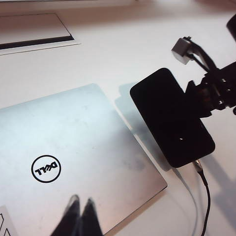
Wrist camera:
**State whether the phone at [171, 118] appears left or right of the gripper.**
right

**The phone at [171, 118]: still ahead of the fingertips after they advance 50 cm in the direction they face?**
no

